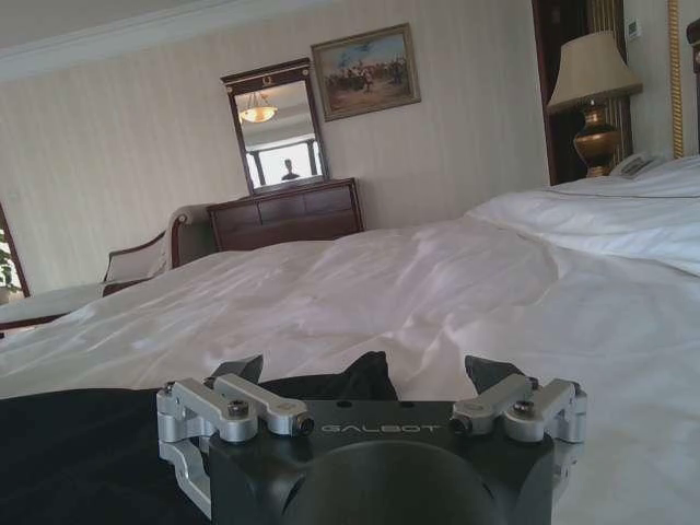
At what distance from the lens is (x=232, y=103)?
3.548 metres

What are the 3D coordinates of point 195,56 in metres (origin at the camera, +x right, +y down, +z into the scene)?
(-1.251, -1.750, 3.544)

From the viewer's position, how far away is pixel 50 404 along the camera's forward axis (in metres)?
0.445

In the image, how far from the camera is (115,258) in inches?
149.89

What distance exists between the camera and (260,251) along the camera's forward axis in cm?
159.0

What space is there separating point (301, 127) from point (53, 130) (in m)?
2.230

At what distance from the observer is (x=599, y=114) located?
220.3 cm

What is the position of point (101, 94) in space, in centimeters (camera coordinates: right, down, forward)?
(-210.6, -147.9, 365.9)

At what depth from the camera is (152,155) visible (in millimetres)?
3730

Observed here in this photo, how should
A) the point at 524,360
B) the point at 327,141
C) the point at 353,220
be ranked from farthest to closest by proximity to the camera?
the point at 327,141, the point at 353,220, the point at 524,360

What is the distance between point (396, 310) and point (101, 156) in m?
3.972

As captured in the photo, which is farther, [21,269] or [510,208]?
[21,269]

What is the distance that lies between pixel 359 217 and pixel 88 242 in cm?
258.4

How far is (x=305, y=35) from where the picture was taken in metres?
3.454

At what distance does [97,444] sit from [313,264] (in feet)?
2.586

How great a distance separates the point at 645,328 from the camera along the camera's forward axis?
413mm

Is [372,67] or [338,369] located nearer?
[338,369]

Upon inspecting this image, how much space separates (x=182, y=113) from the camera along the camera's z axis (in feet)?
11.948

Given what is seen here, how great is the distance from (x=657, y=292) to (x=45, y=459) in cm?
65.0

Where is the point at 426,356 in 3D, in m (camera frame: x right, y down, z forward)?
(0.090, 0.100, 0.475)

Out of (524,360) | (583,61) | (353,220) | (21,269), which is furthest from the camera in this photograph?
(21,269)

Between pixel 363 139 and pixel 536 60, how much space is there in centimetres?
149.1

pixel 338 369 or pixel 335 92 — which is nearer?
pixel 338 369
